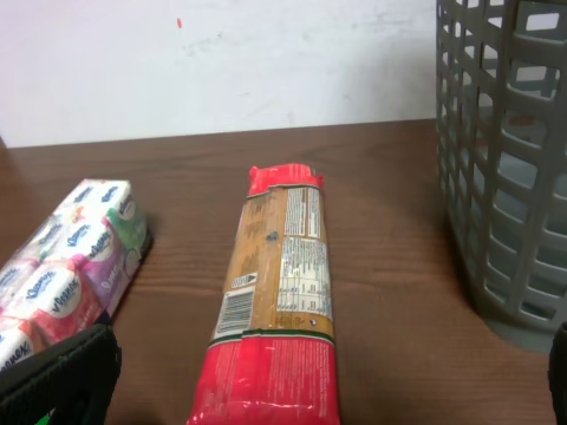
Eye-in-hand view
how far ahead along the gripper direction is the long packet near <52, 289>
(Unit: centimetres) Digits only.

14.0

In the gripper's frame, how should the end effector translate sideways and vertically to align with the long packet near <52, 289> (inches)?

left: 6.7 and down: 3.5

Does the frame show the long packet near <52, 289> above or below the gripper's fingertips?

above

